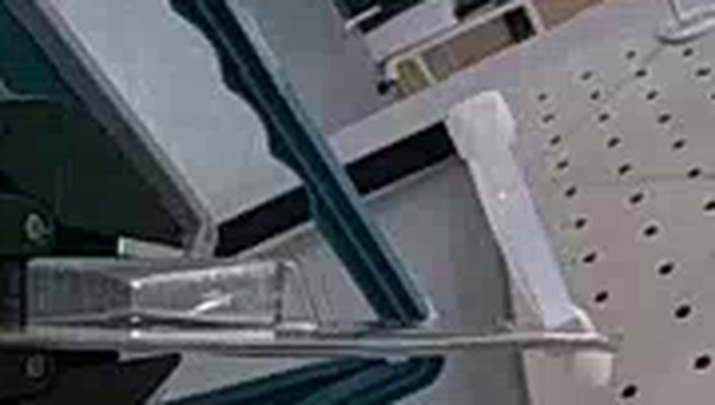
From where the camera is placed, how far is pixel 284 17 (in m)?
4.045

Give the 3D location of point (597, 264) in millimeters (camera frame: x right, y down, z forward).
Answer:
(105, 26, 366)

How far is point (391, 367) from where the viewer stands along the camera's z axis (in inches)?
9.67

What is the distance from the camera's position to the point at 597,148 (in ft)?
1.445

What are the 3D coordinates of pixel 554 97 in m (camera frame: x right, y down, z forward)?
(0.118, -0.063, 0.511)

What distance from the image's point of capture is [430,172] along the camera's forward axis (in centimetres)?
58.6

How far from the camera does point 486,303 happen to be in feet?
1.444

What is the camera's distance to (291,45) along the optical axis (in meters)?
3.971

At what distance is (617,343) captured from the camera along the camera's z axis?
0.320m

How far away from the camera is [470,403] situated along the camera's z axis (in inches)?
15.38

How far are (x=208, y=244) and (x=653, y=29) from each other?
29.9 centimetres

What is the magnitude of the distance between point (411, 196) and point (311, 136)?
36.7 centimetres

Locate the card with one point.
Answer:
(446, 343)
